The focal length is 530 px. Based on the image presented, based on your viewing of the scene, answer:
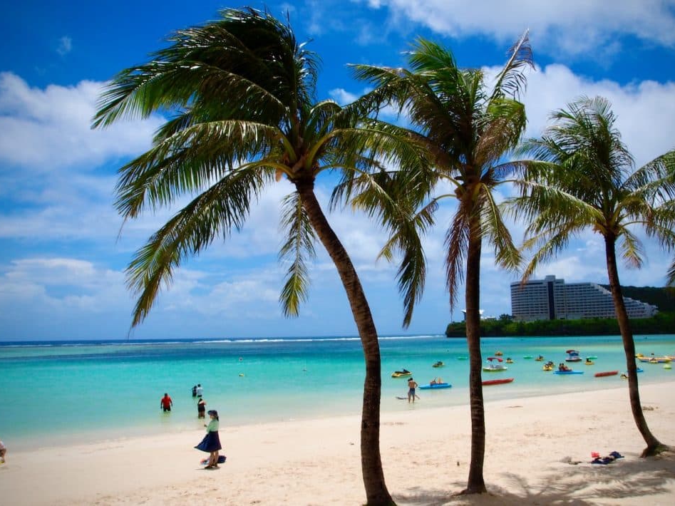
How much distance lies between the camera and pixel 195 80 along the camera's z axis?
20.0ft

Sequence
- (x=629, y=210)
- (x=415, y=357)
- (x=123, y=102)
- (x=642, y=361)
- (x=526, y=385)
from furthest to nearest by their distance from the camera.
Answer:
(x=415, y=357) → (x=642, y=361) → (x=526, y=385) → (x=629, y=210) → (x=123, y=102)

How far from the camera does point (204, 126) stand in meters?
5.43

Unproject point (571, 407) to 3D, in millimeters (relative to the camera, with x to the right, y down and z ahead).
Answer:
(8698, 5738, 19444)

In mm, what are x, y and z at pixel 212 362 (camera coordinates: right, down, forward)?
(-15397, 13557, 67055)

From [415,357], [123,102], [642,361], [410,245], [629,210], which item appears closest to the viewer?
[123,102]

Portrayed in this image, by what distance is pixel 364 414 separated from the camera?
20.3 ft

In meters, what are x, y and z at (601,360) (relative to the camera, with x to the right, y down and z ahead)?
(24.75, 10.03, 48.78)

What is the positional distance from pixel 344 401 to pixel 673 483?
20013mm

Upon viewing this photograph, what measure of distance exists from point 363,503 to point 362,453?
6.29 ft

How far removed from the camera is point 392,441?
1423cm

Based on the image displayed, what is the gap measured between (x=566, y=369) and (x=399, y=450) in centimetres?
2906

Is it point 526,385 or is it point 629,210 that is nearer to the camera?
point 629,210

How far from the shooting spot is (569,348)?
2928 inches

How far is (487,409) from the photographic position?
2057 centimetres

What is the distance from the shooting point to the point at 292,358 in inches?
2989

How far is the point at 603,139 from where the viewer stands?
927 centimetres

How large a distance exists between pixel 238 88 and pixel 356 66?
1.68 metres

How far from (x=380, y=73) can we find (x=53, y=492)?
10.1m

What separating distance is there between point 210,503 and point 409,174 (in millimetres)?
6260

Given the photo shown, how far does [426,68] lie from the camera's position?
7.20 metres

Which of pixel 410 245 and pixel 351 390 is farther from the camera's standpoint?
pixel 351 390

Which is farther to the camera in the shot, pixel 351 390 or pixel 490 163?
pixel 351 390
